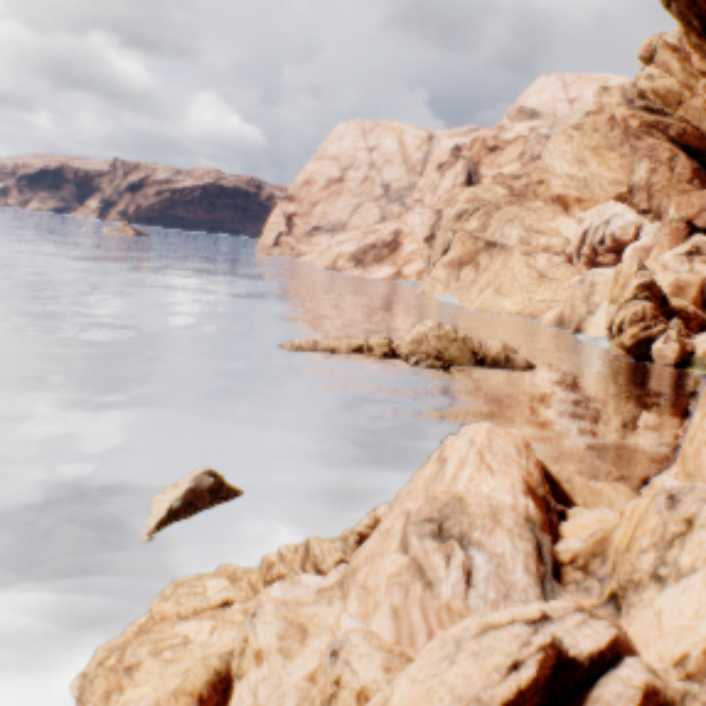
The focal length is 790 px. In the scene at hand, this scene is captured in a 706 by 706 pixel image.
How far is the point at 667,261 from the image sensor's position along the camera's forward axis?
225 feet

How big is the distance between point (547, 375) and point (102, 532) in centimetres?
3597

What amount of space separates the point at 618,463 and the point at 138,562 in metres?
20.8

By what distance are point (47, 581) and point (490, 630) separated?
551 inches

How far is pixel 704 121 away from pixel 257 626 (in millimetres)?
75189

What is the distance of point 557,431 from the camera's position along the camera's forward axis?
123 feet

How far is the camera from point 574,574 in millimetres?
10667

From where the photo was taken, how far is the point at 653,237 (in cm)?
7338

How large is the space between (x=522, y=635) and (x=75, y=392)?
1213 inches

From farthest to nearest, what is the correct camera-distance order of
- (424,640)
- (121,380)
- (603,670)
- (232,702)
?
(121,380) → (232,702) → (424,640) → (603,670)

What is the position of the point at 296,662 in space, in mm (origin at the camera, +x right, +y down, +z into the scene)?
(-677, 3943, 10856)

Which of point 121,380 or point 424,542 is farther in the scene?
point 121,380

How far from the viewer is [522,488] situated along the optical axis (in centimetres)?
1133

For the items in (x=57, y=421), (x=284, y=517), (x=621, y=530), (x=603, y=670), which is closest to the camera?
(x=603, y=670)

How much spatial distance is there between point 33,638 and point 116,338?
3319cm

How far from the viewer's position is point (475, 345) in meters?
52.0

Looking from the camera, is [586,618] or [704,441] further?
[704,441]

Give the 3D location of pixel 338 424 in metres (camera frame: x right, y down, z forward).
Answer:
(-0.50, 2.90, 34.78)

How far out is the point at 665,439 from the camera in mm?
38164

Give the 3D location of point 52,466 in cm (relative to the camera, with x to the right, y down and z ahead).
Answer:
(-942, 341, 2655)

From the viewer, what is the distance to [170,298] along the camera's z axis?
225ft

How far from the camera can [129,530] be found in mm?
22405
